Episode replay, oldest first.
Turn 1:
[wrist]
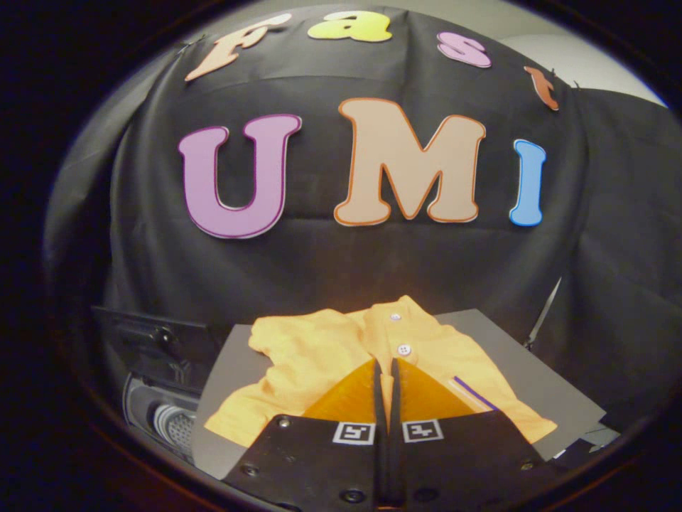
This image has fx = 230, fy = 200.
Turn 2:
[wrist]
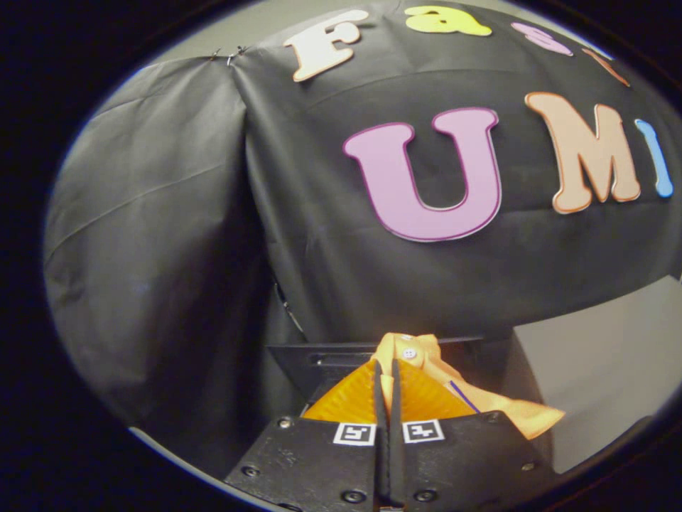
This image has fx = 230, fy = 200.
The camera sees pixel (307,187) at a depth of 0.501 m.
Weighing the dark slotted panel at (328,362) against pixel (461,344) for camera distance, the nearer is pixel (461,344).
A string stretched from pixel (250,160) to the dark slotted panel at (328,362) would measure 0.495 m.
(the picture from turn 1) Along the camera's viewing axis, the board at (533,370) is 0.170 m out.
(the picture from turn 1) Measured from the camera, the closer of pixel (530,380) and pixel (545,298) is pixel (530,380).
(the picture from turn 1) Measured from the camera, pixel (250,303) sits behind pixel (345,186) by 0.093 m.
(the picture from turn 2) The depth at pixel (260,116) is 0.442 m.
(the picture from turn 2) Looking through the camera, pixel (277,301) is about 0.548 m away.
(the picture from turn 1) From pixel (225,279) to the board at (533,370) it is 0.631 m.
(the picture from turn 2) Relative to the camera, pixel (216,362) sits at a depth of 0.385 m.
